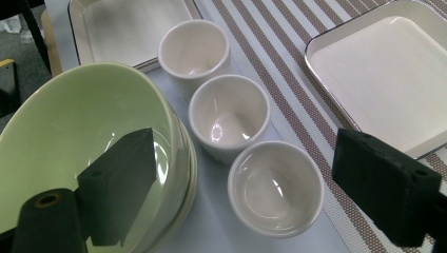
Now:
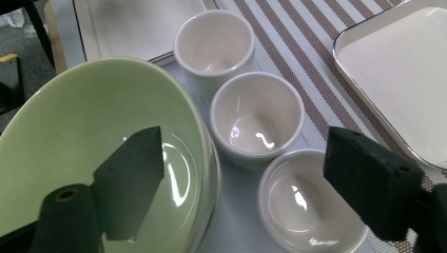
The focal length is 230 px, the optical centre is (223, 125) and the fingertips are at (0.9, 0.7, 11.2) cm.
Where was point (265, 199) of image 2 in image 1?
[235, 187]
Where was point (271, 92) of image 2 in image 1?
[243, 91]
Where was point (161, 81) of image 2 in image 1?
[144, 86]
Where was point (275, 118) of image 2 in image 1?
[251, 115]
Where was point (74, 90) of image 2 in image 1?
[67, 91]
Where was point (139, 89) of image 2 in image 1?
[124, 89]
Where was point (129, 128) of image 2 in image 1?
[117, 124]
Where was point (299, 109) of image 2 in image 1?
[266, 105]
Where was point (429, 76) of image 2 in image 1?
[391, 78]
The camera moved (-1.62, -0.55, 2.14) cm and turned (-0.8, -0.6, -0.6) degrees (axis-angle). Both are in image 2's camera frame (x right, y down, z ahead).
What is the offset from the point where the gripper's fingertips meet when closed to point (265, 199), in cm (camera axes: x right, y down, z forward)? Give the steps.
Match in image 1: (235, 187)
Lens distortion: small
With the camera's turn undone = (235, 187) rotated by (0.8, 0.6, 0.6) degrees = (237, 184)
Disparity in x = 237 - 265 = -28 px
Pixels from centre = 237 - 223 = 14 px
Depth = (focal length * move right - pixels from centre * move ahead) / disparity = (230 * (-1.62) - 14 * 2.14) / (-28) = (-372.6 - 29.96) / (-28) = -402.56 / (-28) = 14.4 cm
Right of the camera = (x - centre x) * depth / focal length = (265 - 223) * 14.4 / 230 = 2.6 cm
Down from the camera = (y - centre y) * depth / focal length = (199 - 125) * 14.4 / 230 = 4.6 cm
From the fingertips = (right, down, depth) - fingertips = (2.6, 4.6, 14.4) - (0.9, 0.7, 11.2) = (1.7, 3.9, 3.2) cm
Between the fingers? no
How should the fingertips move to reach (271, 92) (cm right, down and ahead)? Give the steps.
Match in image 1: (243, 91)
Lens distortion: small
With the camera's turn undone = (243, 91) rotated by (0.8, 0.6, 0.6) degrees = (246, 88)
Disparity in x = 246 - 271 = -25 px
Pixels from centre = 246 - 223 = 23 px
Depth = (focal length * move right - pixels from centre * move ahead) / disparity = (230 * (-1.62) - 23 * 2.14) / (-25) = (-372.6 - 49.22) / (-25) = -421.82 / (-25) = 16.9 cm
Right of the camera = (x - centre x) * depth / focal length = (271 - 223) * 16.9 / 230 = 3.5 cm
Down from the camera = (y - centre y) * depth / focal length = (92 - 125) * 16.9 / 230 = -2.4 cm
From the fingertips = (right, down, depth) - fingertips = (3.5, -2.4, 16.9) - (0.9, 0.7, 11.2) = (2.6, -3.1, 5.7) cm
Between the fingers? no
